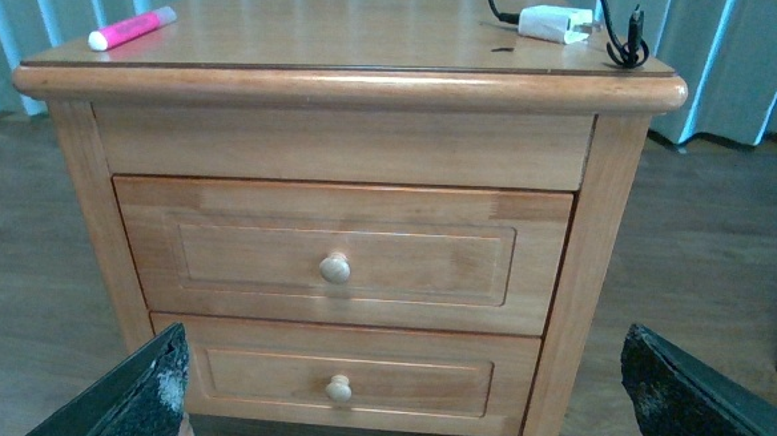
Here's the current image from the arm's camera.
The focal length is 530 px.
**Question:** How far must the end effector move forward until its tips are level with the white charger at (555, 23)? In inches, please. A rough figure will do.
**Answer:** 14

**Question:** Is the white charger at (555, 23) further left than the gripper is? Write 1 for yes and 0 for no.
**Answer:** 0

